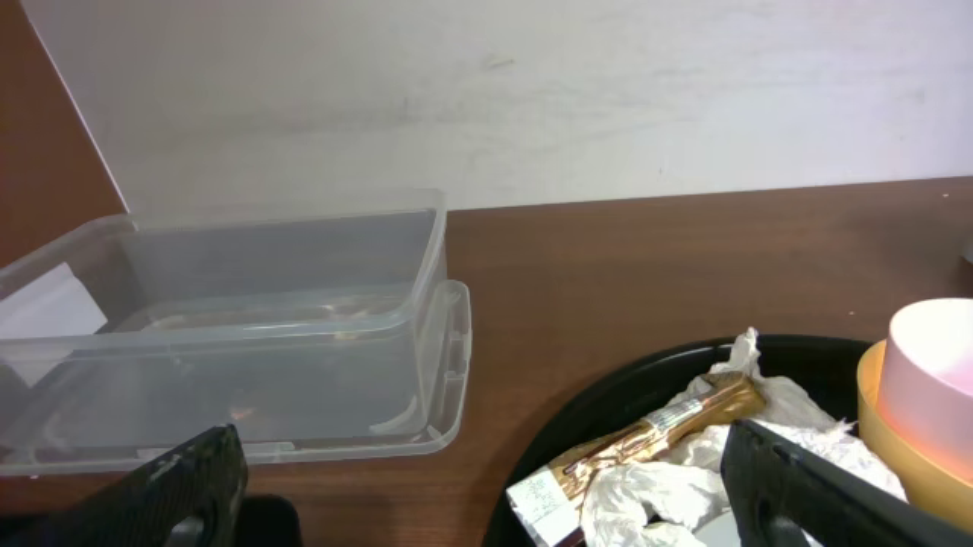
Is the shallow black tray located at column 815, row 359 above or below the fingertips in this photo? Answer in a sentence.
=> In the photo, the shallow black tray located at column 815, row 359 is above the fingertips.
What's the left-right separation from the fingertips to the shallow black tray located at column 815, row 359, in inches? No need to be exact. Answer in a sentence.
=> Lining my fingers up with the shallow black tray located at column 815, row 359 takes a sideways move of 8 inches right.
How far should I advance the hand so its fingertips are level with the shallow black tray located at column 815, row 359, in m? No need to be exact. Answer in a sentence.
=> The remaining forward travel before the fingers are even with the shallow black tray located at column 815, row 359 is 0.19 metres.
